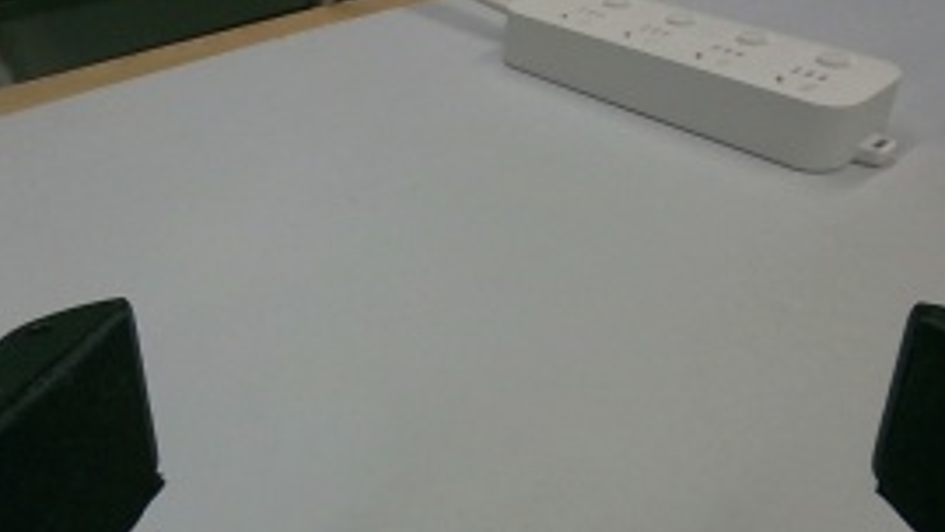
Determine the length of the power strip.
The actual length of the power strip is close to 0.202 m.
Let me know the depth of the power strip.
The power strip lies at roughly 0.334 m from the camera.
